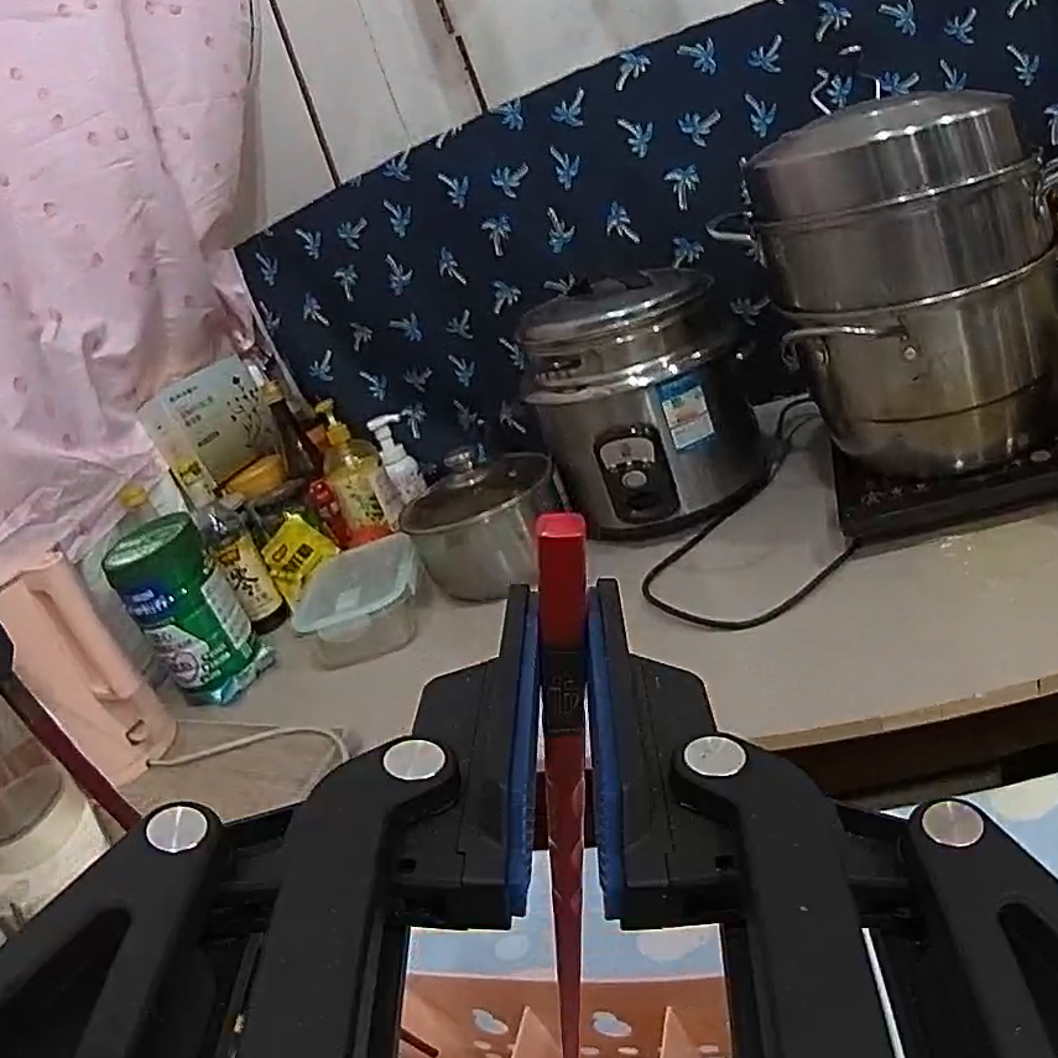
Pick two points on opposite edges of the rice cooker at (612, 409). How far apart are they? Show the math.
Real size ≈ 22.3 cm
Endpoints: (538, 424), (740, 384)
Size in pixels = √((740 − 538)² + (424 − 384)²) = 206 px
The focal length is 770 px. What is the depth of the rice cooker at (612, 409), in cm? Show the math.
Depth = focal length × real size ÷ size in pixels = 770 × 22.3 ÷ 206 = 83.4 cm
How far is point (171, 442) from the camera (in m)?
1.020
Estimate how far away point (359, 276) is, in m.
1.138
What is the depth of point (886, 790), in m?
0.527
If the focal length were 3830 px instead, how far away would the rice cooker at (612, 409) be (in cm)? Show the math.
Depth = focal length × real size ÷ size in pixels = 3830 × 22.3 ÷ 206 = 414.6 cm
